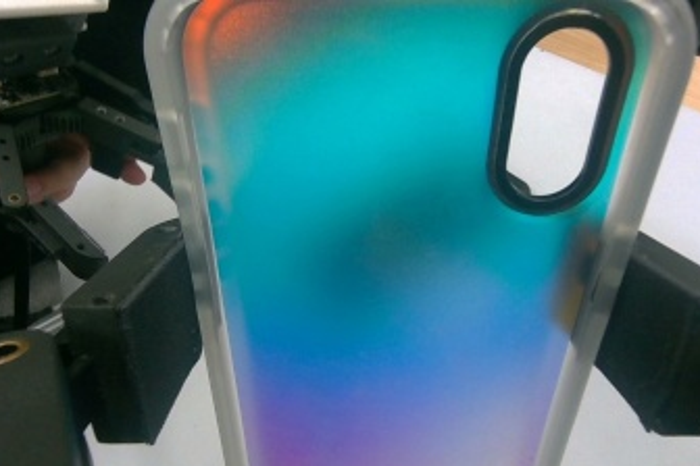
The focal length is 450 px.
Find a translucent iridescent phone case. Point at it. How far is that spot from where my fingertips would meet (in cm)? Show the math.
Where the fingertips would meet: at (387, 275), depth ≈ 11.2 cm
Translucent iridescent phone case: at (405, 281), depth ≈ 8.2 cm
Forward = object depth - fingertip depth = 8.2 - 11.2 = -3.0 cm
Right of the fingertips ≈ 0.1 cm
Down from the fingertips ≈ -0.1 cm
Distance = √(forward² + right² + down²) = √((-3.0)² + 0.1² + (-0.1)²) = 3.0 cm
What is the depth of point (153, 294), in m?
0.072
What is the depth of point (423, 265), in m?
0.080
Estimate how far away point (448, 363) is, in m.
0.091
